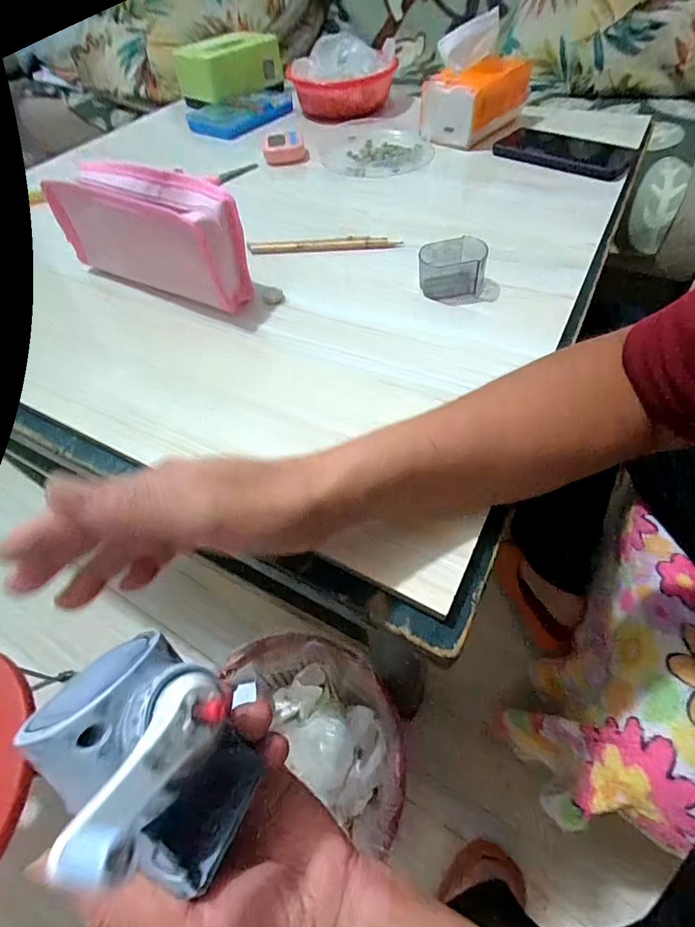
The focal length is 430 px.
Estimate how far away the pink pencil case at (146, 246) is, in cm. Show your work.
Edges: (41, 189), (246, 255)
True size ≈ 19.8 cm
Apparent size = sqrt((246 - 41)^2 + (255 - 189)^2) = 215 px
Distance = focal length * true size / apparent size = 430 * 19.8 / 215 = 39.6 cm
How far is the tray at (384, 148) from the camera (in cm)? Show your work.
Edges: (322, 153), (434, 153)
True size ≈ 15.5 cm
Apparent size = 434 - 322 = 112 px
Distance = focal length * true size / apparent size = 430 * 15.5 / 112 = 59.5 cm
